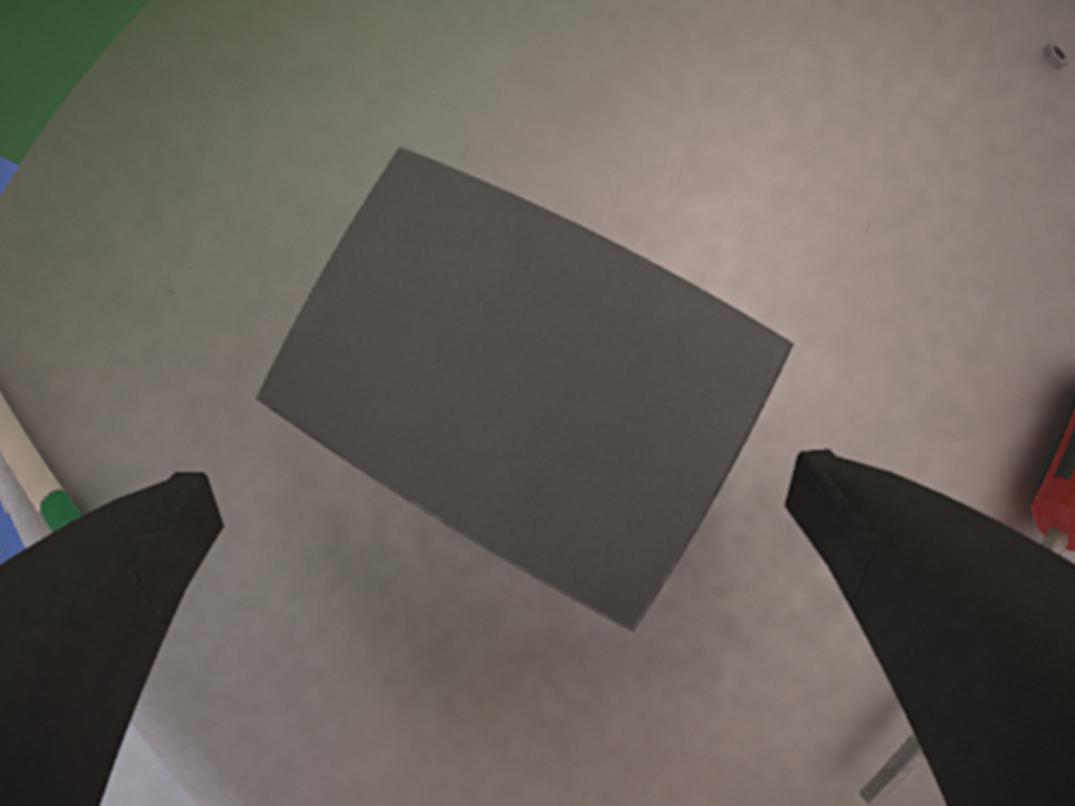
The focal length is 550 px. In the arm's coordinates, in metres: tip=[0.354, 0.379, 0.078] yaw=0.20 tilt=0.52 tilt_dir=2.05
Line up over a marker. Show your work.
Marker: at (12, 437)
Going straight down, the gripper lands at: (526, 482)
Error right in the image ≈ -0.179 m
Error up in the image ≈ 0.015 m
Image right, in the arm's axes = (cos(yaw), sin(yaw)) = (cos(0.20), sin(0.20)) = (0.980, 0.199)
Image up, in the arm's axes = (-sin(yaw), cos(yaw)) = (-0.199, 0.980)
Move = error right × image right + error up × image up = -0.179 × (0.980, 0.199) + 0.015 × (-0.199, 0.980) = (-0.178, -0.021) m
New position = tip + move = (0.354, 0.379) + (-0.178, -0.021) = (0.176, 0.358) m
Distance to move = √((-0.178)² + (-0.021)²) = 0.179 m
Lined up to begin with (within 0.02 m)? 0.179 ≥ 0.02, so no
